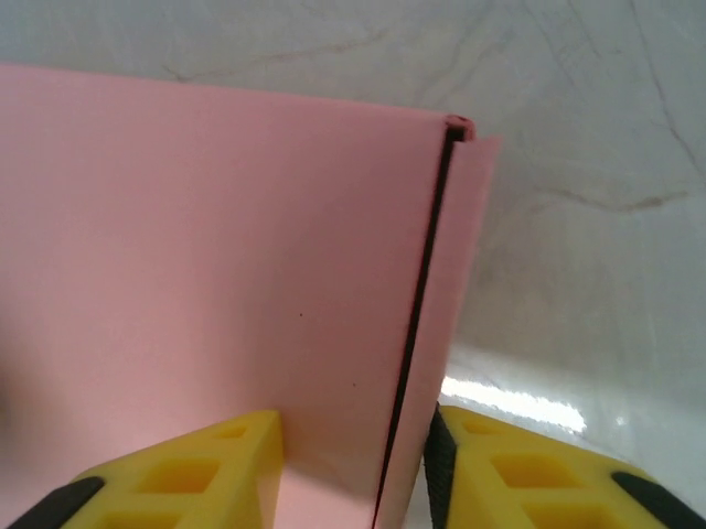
* **the spot at (109,424)/the spot at (630,472) farther from lens:** spot at (109,424)
* **the spot at (641,322)/the spot at (125,402) farther from lens:** spot at (125,402)
* **the spot at (562,268) → the spot at (292,211) length (inches):** 2.6
* **the spot at (292,211) depth (inches):** 3.6
